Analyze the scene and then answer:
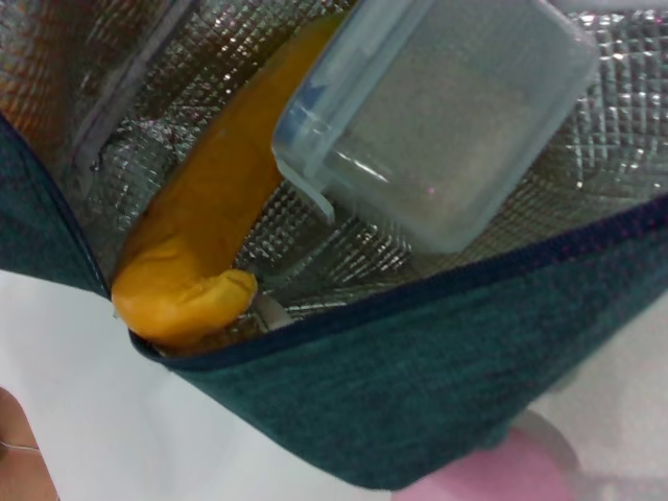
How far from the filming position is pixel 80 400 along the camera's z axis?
0.355 m

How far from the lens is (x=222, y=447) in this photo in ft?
1.051

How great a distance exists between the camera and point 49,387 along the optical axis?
363 millimetres

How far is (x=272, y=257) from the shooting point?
0.285 m

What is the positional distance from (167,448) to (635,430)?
22.4cm

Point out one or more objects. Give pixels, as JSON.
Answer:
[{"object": "banana", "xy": [192, 245]}, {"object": "lunch box", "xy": [437, 116]}]

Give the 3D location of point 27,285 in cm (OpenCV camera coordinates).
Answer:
(-18.9, 2.0, 38.4)

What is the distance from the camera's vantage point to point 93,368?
0.356 metres

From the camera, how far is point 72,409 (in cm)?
35.6

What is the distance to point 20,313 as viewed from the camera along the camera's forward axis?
0.380 metres

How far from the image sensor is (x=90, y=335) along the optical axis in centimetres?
36.1

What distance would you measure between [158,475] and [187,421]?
0.104 ft

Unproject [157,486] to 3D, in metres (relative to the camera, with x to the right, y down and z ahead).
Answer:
(-0.095, 0.121, 0.330)

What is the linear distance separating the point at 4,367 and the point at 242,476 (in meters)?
0.167
